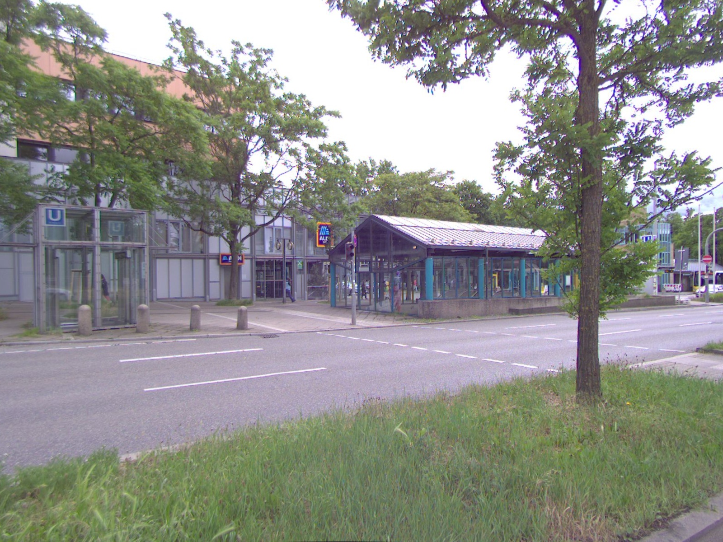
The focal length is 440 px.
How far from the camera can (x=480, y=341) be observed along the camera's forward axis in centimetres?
1093

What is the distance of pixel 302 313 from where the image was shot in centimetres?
1889

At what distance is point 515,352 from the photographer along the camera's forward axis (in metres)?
9.21

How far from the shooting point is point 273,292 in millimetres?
32218

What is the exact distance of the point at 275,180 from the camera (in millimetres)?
27985

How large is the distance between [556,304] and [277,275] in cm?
2876

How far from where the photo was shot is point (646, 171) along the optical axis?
5088 mm

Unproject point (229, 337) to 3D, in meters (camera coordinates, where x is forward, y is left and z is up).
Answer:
(12.14, 3.66, -1.76)

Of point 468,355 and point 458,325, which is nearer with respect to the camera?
point 468,355

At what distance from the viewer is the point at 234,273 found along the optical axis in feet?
102

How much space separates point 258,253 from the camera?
3141 cm

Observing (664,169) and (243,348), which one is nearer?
(664,169)

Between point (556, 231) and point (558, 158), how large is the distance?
113 centimetres

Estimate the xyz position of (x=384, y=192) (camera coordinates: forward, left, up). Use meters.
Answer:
(33.74, -1.69, 5.71)

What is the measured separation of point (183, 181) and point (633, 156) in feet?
91.9

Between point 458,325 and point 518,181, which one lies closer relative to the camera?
point 518,181

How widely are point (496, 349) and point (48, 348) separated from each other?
10.0m

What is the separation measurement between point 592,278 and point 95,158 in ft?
51.6

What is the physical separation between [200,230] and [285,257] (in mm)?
6637

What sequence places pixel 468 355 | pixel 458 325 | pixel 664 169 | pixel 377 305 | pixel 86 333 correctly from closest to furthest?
pixel 664 169 < pixel 468 355 < pixel 86 333 < pixel 458 325 < pixel 377 305

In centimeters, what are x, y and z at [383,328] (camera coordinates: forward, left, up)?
(1438, -72, -179)

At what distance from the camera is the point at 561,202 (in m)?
4.46

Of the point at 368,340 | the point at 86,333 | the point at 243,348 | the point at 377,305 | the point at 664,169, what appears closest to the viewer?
the point at 664,169
